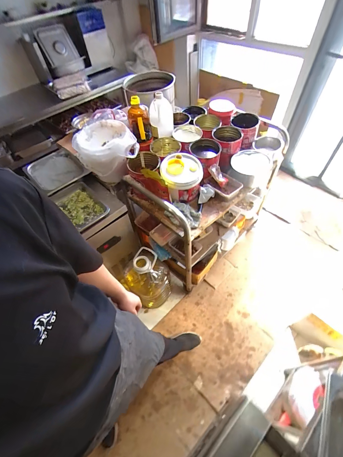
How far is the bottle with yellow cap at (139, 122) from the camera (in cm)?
116.5
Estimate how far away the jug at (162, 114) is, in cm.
122.1
